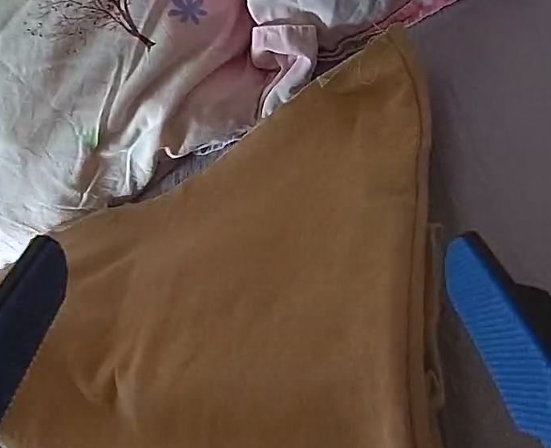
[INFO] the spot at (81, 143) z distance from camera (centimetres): 38.2
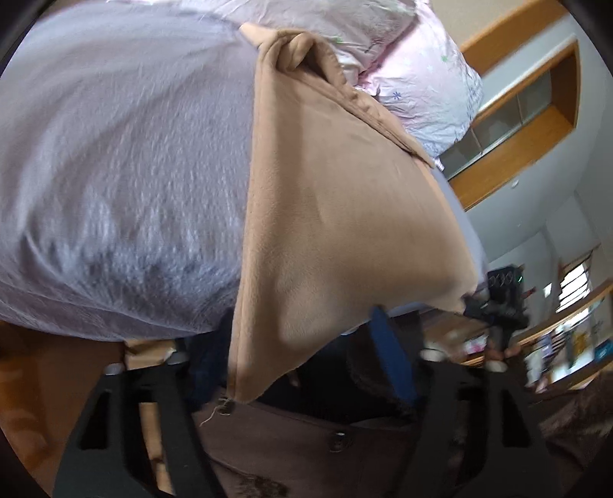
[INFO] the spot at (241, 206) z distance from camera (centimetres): 10.4
